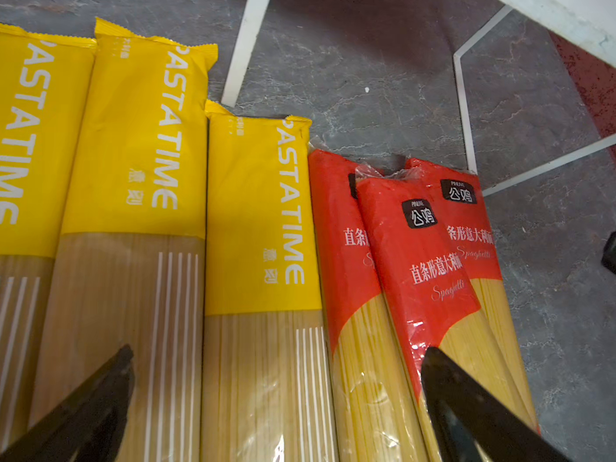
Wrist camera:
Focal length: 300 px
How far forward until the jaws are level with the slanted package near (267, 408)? 3.6 cm in the pointing direction.
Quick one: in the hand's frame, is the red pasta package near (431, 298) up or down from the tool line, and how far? It's 6.2 cm down in the gripper's frame.
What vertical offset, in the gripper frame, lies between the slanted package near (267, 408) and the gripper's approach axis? 8.8 cm down relative to the gripper axis.
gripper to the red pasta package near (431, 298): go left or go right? I'd say right.
